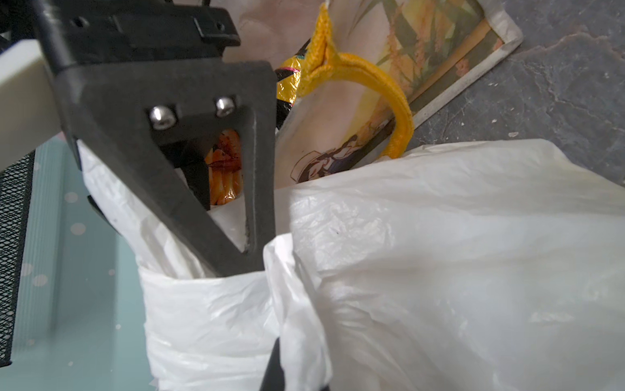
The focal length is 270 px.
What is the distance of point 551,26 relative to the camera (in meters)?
0.23

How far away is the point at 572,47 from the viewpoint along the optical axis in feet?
0.72

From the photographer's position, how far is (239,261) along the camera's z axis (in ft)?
0.31

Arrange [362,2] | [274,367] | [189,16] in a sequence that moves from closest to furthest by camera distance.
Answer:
[274,367]
[189,16]
[362,2]

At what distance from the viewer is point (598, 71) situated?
20.9 centimetres

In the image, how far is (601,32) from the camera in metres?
0.21

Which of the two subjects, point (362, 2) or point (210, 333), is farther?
point (362, 2)

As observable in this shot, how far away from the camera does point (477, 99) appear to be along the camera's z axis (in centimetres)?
26.4

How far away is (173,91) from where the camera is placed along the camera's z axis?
8.0 centimetres

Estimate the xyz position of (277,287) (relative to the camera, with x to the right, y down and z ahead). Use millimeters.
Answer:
(-12, 28, 88)

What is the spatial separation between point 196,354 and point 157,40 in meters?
0.10

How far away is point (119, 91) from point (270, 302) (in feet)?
0.26

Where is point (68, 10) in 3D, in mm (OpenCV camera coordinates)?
(-70, -49, 73)

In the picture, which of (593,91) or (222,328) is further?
(593,91)

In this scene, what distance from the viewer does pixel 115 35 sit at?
7.9cm

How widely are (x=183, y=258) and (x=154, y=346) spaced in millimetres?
34

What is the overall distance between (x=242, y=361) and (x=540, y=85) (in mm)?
285

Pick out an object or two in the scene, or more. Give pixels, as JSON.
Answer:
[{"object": "white bag", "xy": [297, 319]}, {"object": "shiny yellow-and-dark packet", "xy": [289, 78]}]
